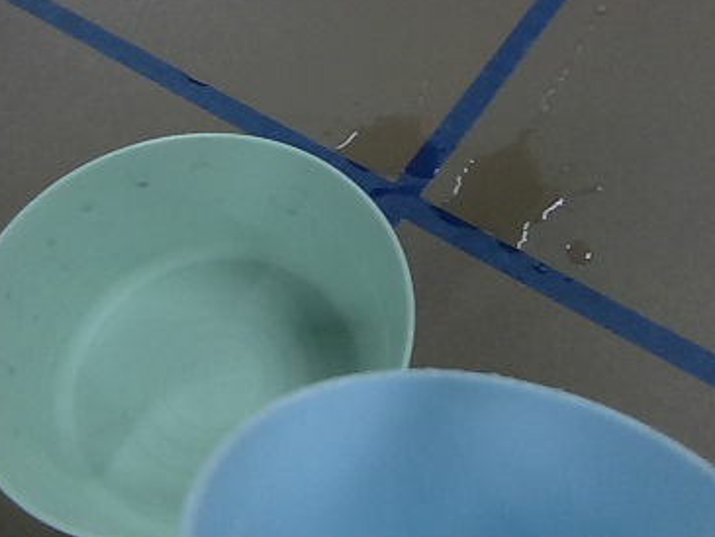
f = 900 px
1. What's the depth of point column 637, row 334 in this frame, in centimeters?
Roughly 27.5 cm.
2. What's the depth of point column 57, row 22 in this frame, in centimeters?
Roughly 36.2 cm.
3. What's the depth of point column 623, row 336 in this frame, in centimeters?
Roughly 27.5 cm.
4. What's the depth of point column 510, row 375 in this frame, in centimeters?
Roughly 27.1 cm.
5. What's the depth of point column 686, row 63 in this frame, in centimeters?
Roughly 32.8 cm.
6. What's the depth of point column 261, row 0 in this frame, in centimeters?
Roughly 36.0 cm.
